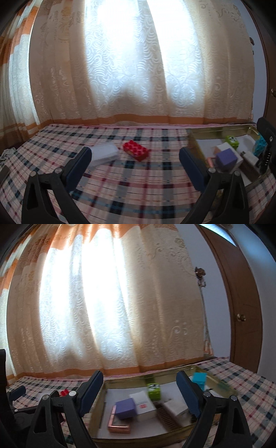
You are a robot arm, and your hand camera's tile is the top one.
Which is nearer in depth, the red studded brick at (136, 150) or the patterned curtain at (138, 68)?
the red studded brick
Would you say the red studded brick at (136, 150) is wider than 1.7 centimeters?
yes
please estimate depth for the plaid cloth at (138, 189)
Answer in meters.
about 0.157 meters
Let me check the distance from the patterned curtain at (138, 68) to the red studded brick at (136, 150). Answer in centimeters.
about 24.8 centimeters
